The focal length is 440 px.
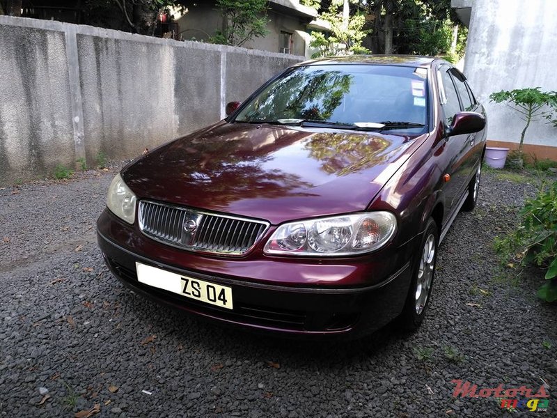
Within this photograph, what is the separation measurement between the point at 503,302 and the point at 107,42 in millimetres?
5595

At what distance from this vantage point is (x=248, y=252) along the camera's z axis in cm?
198

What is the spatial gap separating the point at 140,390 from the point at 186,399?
23 centimetres

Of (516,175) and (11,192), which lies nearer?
(11,192)

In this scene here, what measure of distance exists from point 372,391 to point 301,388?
1.12ft

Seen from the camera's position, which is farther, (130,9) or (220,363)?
(130,9)

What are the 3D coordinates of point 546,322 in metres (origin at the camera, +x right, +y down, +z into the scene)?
(1.69, 0.71, 2.79)

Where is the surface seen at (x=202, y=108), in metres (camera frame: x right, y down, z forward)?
(-1.34, -1.76, 7.77)

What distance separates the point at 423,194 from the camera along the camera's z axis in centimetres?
236

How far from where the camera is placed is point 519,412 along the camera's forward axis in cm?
204

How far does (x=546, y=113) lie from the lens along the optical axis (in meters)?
7.18

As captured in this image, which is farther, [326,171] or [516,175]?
[516,175]

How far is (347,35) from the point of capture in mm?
16891

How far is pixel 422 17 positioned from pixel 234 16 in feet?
48.9

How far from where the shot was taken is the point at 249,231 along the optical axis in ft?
6.63

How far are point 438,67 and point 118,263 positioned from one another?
2.88 m

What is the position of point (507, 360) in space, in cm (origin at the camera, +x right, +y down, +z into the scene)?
(124, 82, 240)

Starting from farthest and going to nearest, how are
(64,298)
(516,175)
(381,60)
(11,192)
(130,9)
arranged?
1. (130,9)
2. (516,175)
3. (11,192)
4. (381,60)
5. (64,298)

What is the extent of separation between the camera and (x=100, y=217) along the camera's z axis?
264cm

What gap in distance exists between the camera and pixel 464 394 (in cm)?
214

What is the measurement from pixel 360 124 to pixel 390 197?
1.03m

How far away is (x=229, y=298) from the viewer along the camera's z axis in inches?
80.1

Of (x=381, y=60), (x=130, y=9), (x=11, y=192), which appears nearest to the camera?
(x=381, y=60)
